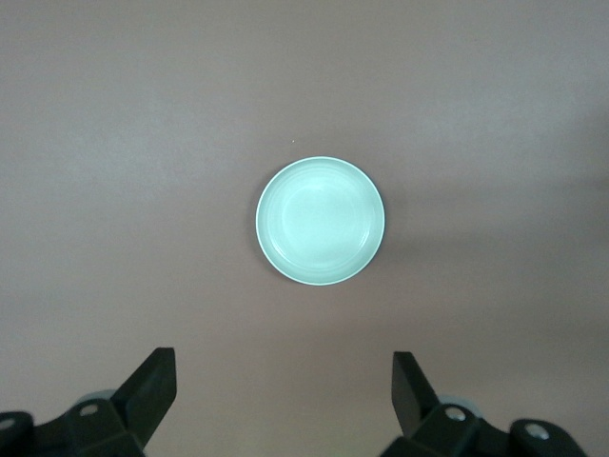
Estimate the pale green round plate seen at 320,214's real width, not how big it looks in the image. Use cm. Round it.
18 centimetres

